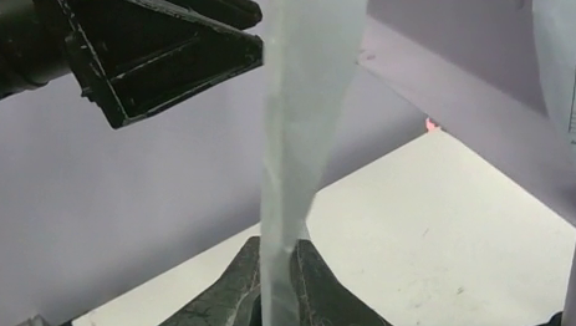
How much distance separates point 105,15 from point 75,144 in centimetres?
51.0

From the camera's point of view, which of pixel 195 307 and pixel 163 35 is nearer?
pixel 195 307

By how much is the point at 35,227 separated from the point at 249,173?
32.9 centimetres

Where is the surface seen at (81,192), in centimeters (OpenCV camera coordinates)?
(-29.1, 4.2, 75.9)

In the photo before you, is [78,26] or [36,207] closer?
[78,26]

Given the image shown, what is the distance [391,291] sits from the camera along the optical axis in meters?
0.730

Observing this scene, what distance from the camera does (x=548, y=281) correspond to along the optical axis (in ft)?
2.271

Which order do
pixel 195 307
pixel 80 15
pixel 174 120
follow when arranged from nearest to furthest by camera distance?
pixel 195 307 < pixel 80 15 < pixel 174 120

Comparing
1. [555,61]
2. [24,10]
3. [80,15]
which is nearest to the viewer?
[555,61]

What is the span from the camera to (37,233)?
2.472 feet

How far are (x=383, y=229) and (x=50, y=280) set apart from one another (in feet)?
1.665

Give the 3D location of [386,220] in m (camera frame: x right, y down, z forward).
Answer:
(0.153, 0.091, 0.841)

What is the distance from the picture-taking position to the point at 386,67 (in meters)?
0.329

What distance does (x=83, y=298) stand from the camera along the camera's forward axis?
2.753 feet

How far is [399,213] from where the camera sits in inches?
33.38

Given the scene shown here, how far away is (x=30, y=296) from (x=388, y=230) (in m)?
0.546

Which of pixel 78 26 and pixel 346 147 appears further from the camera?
pixel 346 147

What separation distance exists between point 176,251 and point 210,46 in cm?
66.4

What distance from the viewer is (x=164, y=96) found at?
279mm

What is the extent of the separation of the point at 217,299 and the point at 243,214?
2.715ft

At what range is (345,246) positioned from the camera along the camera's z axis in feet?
2.676

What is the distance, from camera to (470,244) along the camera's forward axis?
0.769 meters

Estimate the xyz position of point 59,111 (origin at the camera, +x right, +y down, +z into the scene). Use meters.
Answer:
(-0.294, -0.066, 0.694)
